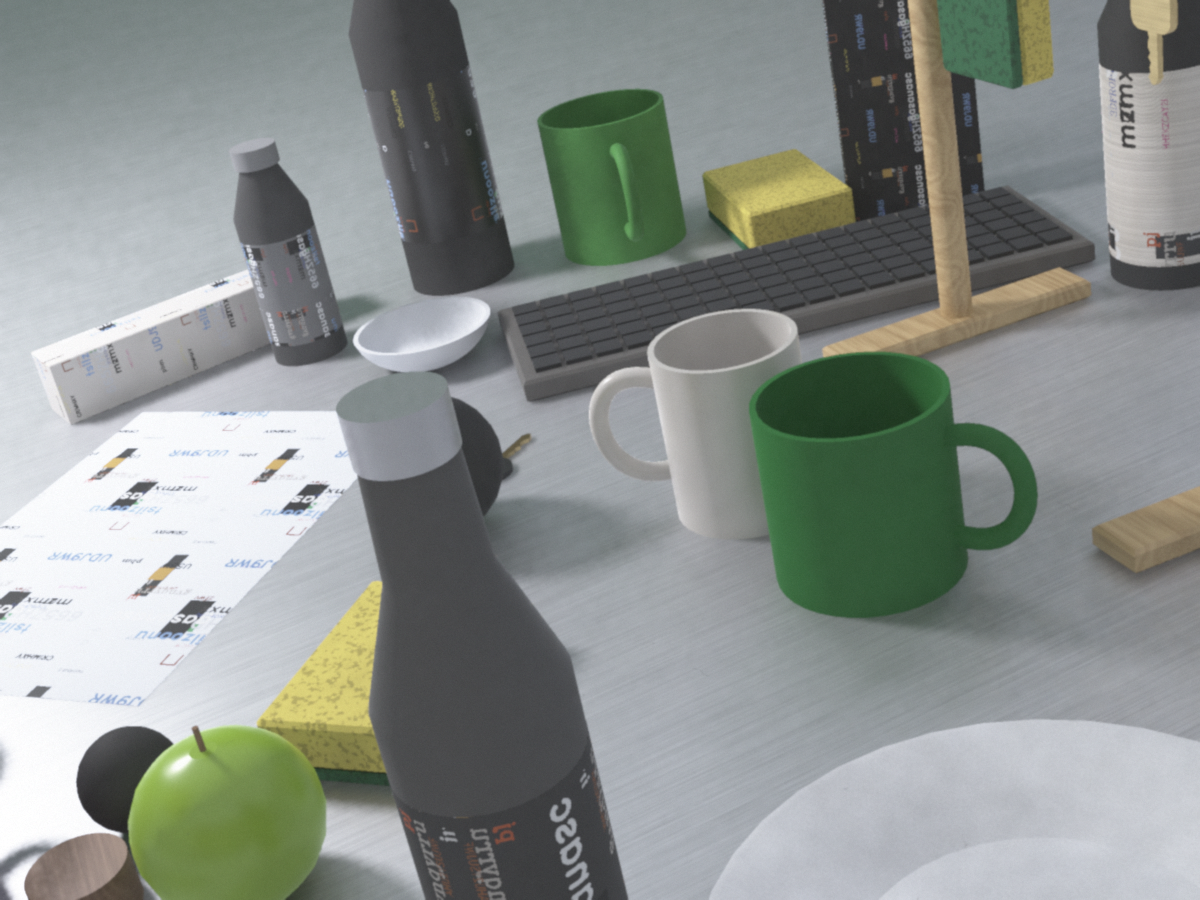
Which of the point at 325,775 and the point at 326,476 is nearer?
the point at 325,775

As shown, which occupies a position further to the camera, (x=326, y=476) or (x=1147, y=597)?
(x=326, y=476)

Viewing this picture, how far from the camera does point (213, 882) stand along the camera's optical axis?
58.0cm

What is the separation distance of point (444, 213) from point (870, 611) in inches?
21.31

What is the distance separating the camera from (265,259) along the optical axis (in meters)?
1.07

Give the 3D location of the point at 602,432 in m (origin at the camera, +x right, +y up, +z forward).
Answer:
(0.001, 0.009, 0.813)

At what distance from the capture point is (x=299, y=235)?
107.0 centimetres

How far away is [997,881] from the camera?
0.55 metres

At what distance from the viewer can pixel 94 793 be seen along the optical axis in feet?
2.13

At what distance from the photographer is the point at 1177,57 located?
0.89 metres

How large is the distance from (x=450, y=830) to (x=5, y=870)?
29.5cm

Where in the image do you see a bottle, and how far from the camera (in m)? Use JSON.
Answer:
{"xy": [284, 258], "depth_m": 1.069}

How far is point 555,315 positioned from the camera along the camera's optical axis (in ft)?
3.44

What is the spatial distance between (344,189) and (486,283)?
348mm

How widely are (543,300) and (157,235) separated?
0.52m

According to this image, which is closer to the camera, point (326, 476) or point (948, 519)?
point (948, 519)

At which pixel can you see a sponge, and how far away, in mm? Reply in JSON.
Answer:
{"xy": [776, 199], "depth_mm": 1114}

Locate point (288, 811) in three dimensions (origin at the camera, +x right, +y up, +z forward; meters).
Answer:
(-0.112, -0.130, 0.589)

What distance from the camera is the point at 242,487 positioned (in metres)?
0.95
